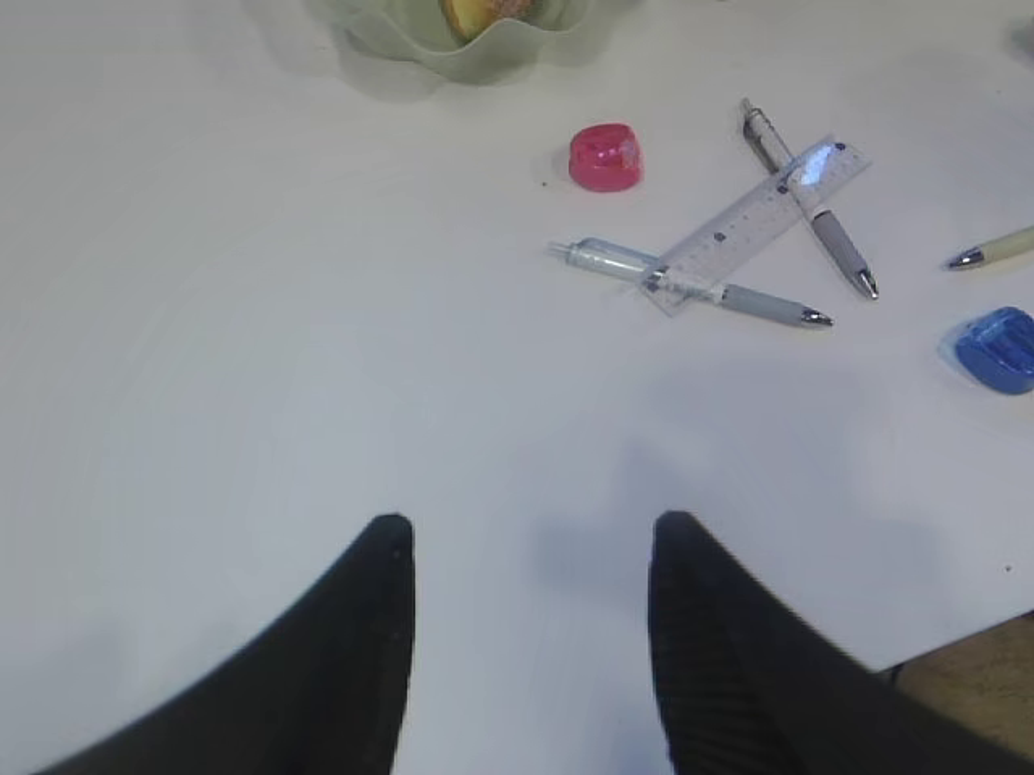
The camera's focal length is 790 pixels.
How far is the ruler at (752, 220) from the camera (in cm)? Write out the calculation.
Actual size ≈ 2.9 cm
Endpoints: (738, 201), (769, 243)
Size in the image = sqrt((769 - 738)^2 + (243 - 201)^2) = 52 px
Distance = focal length * actual size / size in the image = 790 * 2.9 / 52 = 44.1 cm
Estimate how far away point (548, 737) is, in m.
0.32
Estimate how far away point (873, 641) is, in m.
0.34
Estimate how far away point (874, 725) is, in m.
0.07
